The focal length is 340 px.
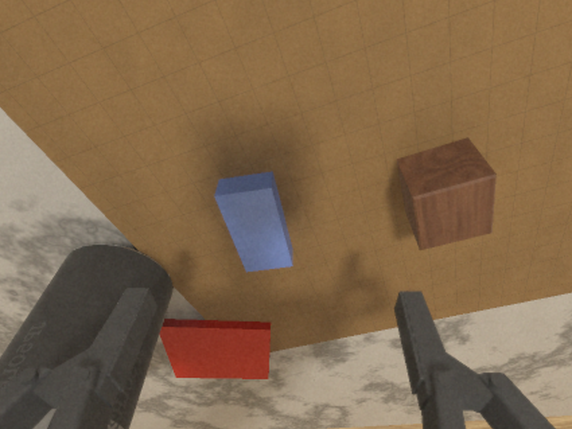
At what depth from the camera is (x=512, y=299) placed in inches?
9.53

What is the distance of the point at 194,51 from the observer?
0.149m

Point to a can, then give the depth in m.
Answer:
(63,338), 0.160 m

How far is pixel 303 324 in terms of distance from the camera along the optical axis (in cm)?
26.7

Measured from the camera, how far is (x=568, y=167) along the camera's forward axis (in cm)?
17.4

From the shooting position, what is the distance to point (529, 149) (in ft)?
0.554

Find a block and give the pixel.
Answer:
(256,221)

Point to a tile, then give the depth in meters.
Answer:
(217, 348), 0.277 meters

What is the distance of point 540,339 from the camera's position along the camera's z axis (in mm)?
281

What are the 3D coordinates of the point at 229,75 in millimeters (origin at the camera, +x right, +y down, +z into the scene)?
(-22, -56, 154)

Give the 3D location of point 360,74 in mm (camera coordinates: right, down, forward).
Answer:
(33, -57, 151)

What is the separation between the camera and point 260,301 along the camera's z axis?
24.9cm

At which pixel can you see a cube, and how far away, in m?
(447, 194), 0.145 m

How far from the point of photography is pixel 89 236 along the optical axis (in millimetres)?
216
